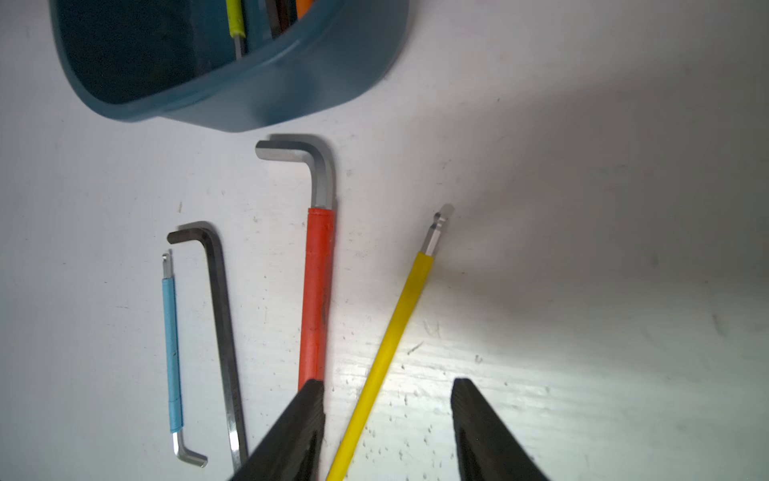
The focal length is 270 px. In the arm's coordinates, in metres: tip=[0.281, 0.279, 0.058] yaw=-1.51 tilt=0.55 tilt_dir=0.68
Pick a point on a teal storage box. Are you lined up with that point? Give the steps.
Teal storage box: pixel (145, 54)
Spot straight below the gripper: (417, 340)
Error right in the picture ≈ -0.143 m
Error up in the picture ≈ 0.143 m
Picture right, in the arm's axes = (cos(yaw), sin(yaw)) = (cos(-1.51), sin(-1.51)) = (0.061, -0.998)
Picture up, in the arm's axes = (-sin(yaw), cos(yaw)) = (0.998, 0.061)
Move = error right * picture right + error up * picture up = -0.143 * (0.061, -0.998) + 0.143 * (0.998, 0.061) = (0.134, 0.151) m
Goal = tip + move = (0.281, 0.279) + (0.134, 0.151) = (0.415, 0.430) m
Distance to move = sqrt(0.134^2 + 0.151^2) = 0.202 m
Lined up (within 0.02 m)? 0.202 >= 0.02, so no
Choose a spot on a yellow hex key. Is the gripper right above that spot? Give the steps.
Yellow hex key: pixel (423, 263)
Spot straight below the gripper: (417, 340)
Error right in the picture ≈ 0.004 m
Error up in the picture ≈ 0.039 m
Picture right, in the arm's axes = (cos(yaw), sin(yaw)) = (cos(-1.51), sin(-1.51)) = (0.061, -0.998)
Picture up, in the arm's axes = (-sin(yaw), cos(yaw)) = (0.998, 0.061)
Move = error right * picture right + error up * picture up = 0.004 * (0.061, -0.998) + 0.039 * (0.998, 0.061) = (0.039, -0.002) m
Goal = tip + move = (0.281, 0.279) + (0.039, -0.002) = (0.320, 0.277) m
Distance to move = sqrt(0.039^2 + (-0.002)^2) = 0.039 m
Lined up (within 0.02 m)? 0.039 >= 0.02, so no
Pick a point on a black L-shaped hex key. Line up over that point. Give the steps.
Black L-shaped hex key: pixel (204, 234)
Spot straight below the gripper: (417, 340)
Error right in the picture ≈ -0.144 m
Error up in the picture ≈ 0.050 m
Picture right, in the arm's axes = (cos(yaw), sin(yaw)) = (cos(-1.51), sin(-1.51)) = (0.061, -0.998)
Picture up, in the arm's axes = (-sin(yaw), cos(yaw)) = (0.998, 0.061)
Move = error right * picture right + error up * picture up = -0.144 * (0.061, -0.998) + 0.050 * (0.998, 0.061) = (0.041, 0.147) m
Goal = tip + move = (0.281, 0.279) + (0.041, 0.147) = (0.322, 0.426) m
Distance to move = sqrt(0.041^2 + 0.147^2) = 0.153 m
Lined up before moving (within 0.02 m)? 0.153 >= 0.02, so no
